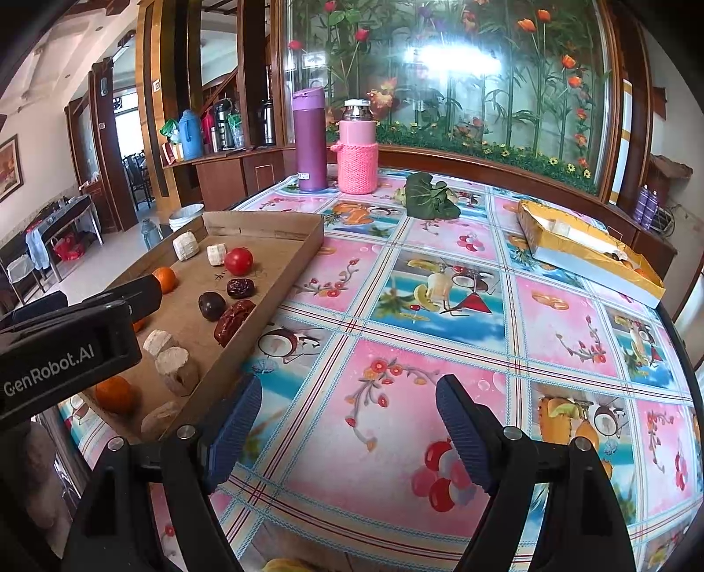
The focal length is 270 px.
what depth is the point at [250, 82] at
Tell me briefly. Seen from the camera, the point at [250, 82] lies at a depth of 45.0 inches.
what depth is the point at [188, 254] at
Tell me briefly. Seen from the camera, the point at [188, 254] lies at a depth of 12.3 inches.
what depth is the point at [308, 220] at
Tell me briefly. Seen from the camera, the point at [308, 220] lies at a depth of 12.7 inches.
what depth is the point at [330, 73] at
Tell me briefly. Seen from the camera, the point at [330, 73] lies at a depth of 41.4 inches.
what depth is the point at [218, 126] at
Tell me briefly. Seen from the camera, the point at [218, 126] lies at a depth of 54.8 inches.
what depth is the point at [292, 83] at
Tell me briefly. Seen from the camera, the point at [292, 83] lies at a depth of 44.6 inches.
